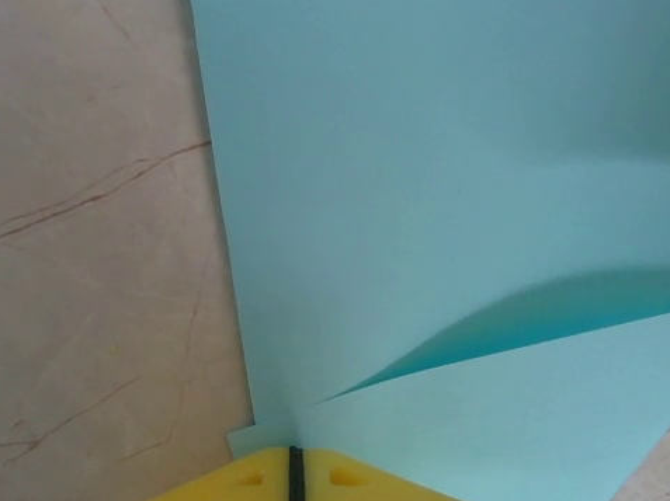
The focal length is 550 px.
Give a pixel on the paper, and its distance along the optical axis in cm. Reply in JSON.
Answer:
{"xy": [455, 171], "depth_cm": 9.5}

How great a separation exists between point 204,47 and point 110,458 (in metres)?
0.062

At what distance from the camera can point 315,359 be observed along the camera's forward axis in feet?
0.297

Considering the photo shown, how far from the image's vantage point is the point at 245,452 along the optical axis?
0.090 m

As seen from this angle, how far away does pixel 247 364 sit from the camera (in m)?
0.087

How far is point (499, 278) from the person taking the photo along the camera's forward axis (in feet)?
0.339

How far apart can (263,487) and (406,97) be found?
62 mm

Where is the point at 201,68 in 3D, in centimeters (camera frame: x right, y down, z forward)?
(-1.9, -2.6, 7.7)

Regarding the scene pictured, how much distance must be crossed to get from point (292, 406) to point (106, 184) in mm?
46

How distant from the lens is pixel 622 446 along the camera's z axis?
0.128 meters

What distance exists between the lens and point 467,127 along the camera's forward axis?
0.095 meters

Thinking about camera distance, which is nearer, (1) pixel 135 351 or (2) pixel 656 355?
(1) pixel 135 351

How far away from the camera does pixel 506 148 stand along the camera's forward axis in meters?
0.099

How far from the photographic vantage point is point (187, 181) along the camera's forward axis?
0.078m

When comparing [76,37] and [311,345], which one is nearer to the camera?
[76,37]

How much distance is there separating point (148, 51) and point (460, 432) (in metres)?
0.085

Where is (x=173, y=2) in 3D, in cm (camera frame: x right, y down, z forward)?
(-2.2, -3.4, 7.4)

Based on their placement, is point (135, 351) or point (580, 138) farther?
point (580, 138)
